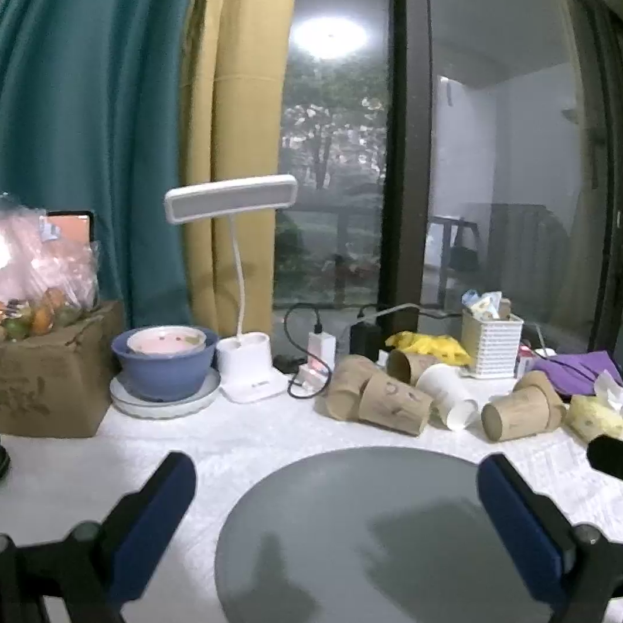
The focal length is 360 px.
Q: Which direction, left or right, should a viewer glance to move from the white desk lamp over to the brown paper cup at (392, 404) in this picture?
A: Right
Q: A tool is carried from the white desk lamp straight over to the brown paper cup. Does it head right or left in the picture?
A: Right
